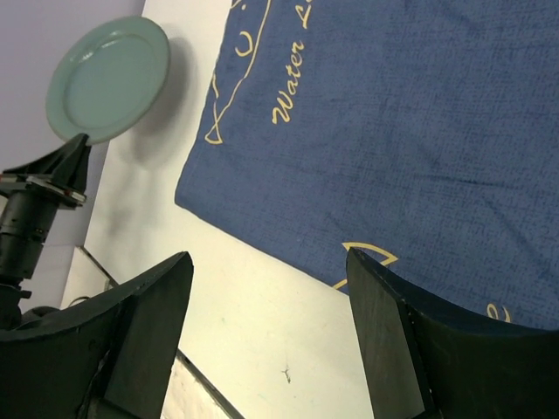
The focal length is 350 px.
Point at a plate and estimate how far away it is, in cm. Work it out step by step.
Location: (107, 80)
Edge pixels: (55, 133), (160, 28)
Span in pixels = sqrt((160 - 55)**2 + (133 - 28)**2) = 148 px
True span ~ 21.6 cm
Distance from the camera = focal length * true span / span in pixels = 350 * 21.6 / 148 = 51.1 cm
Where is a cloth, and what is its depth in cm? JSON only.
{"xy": [387, 128], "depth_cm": 28.3}
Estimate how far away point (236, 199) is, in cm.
39.9
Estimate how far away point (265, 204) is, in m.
0.37
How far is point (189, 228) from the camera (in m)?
0.47
